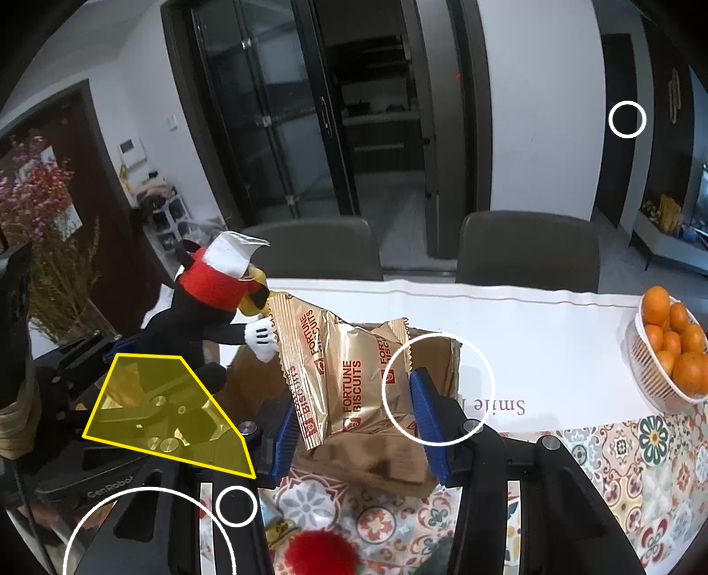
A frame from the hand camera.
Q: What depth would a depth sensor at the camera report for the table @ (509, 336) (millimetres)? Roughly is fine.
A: 411 mm
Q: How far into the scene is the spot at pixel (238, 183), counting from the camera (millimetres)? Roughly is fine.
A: 1490 mm
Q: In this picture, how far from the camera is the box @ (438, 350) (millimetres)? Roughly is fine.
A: 272 mm
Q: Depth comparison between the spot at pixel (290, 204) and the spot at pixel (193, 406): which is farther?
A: the spot at pixel (290, 204)
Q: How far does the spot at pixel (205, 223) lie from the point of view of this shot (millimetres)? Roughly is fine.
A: 1521 mm
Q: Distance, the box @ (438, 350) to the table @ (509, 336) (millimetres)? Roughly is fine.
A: 222 mm
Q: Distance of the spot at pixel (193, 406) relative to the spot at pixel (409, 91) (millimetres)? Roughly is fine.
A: 3566 mm
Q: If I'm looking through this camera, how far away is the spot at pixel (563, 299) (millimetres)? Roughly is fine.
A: 437 mm
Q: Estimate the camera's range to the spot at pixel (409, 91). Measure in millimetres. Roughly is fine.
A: 2470 mm
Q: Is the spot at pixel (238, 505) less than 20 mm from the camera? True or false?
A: false
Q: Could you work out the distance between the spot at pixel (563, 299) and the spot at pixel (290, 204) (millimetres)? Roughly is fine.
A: 1490 mm
